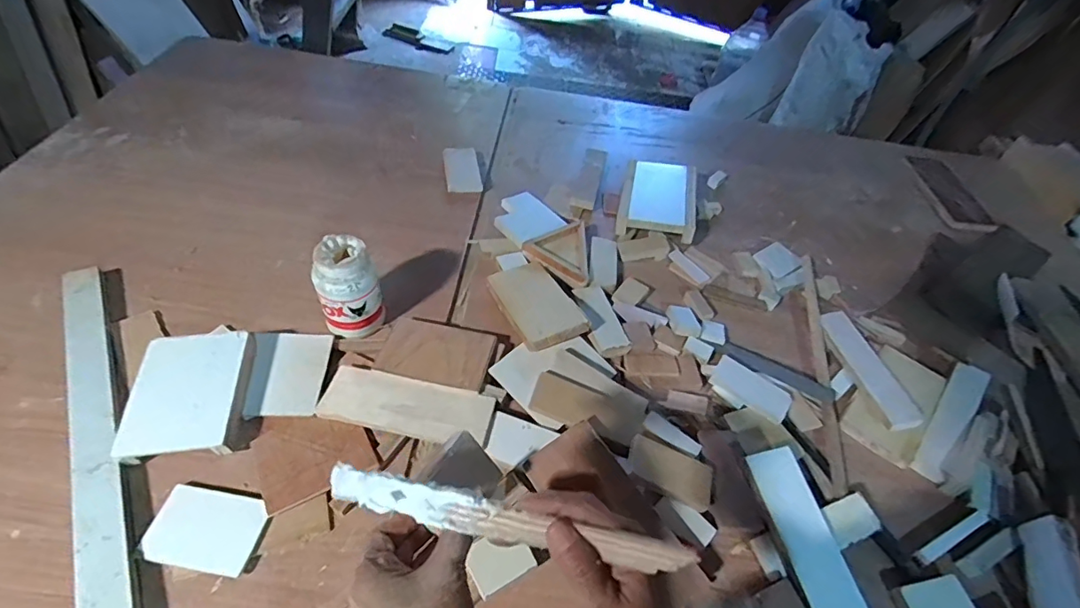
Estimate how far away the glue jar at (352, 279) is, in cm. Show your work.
Edge pixels: (328, 234), (363, 337)
True size ≈ 14.3 cm
Size in pixels = sqrt((363 - 328)^2 + (337 - 234)^2) = 109 px
Focal length ≈ 510 px
Distance from the camera = focal length * true size / size in pixels = 510 * 14.3 / 109 = 66.9 cm
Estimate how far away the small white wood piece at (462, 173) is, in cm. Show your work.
Edge pixels: (462, 148), (462, 193)
True size ≈ 8.6 cm
Size in pixels = 193 - 148 = 45 px
Distance from the camera = focal length * true size / size in pixels = 510 * 8.6 / 45 = 97.5 cm
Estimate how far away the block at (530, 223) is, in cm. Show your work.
Edge pixels: (494, 221), (567, 225)
True size ≈ 12.8 cm
Size in pixels = sqrt((567 - 494)^2 + (225 - 221)^2) = 73 px
Distance from the camera = focal length * true size / size in pixels = 510 * 12.8 / 73 = 89.4 cm
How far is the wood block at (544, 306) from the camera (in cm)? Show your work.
Edge pixels: (513, 268), (563, 342)
True size ≈ 13.0 cm
Size in pixels = sqrt((563 - 513)^2 + (342 - 268)^2) = 89 px
Distance from the camera = focal length * true size / size in pixels = 510 * 13.0 / 89 = 74.5 cm
